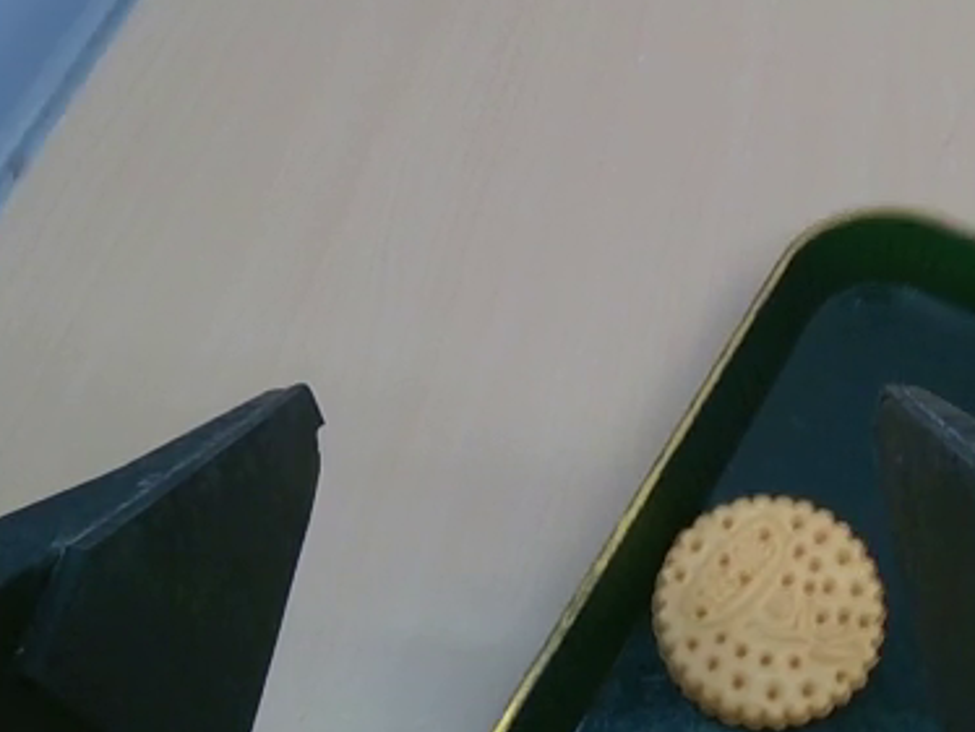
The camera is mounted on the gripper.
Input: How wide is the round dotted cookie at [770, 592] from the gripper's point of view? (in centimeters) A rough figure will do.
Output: Roughly 5 centimeters.
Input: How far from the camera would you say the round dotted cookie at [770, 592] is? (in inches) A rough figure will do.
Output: It's 8 inches away.
